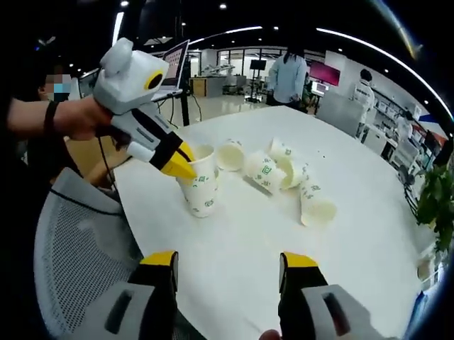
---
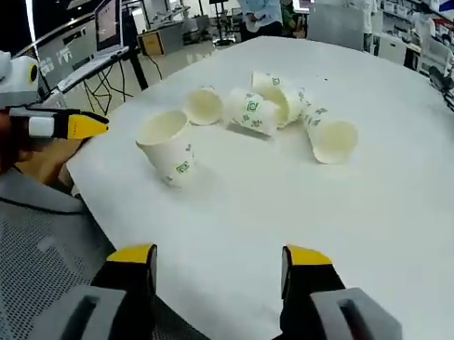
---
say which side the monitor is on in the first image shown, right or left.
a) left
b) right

b

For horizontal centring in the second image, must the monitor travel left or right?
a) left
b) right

b

